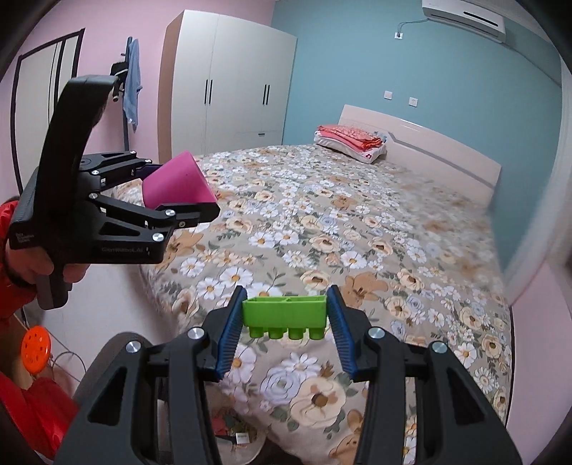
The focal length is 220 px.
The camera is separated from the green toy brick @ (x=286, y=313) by 0.10 meters.
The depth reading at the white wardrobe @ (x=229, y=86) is 1.90 meters.
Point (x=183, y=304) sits 0.43 meters from the camera.
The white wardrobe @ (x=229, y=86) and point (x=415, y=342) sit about 2.59 meters from each other.
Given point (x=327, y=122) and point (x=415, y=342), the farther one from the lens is point (x=327, y=122).
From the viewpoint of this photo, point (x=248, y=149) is 1.50 meters away.
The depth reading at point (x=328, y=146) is 1.92 meters.
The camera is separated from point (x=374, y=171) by 1.56 meters.
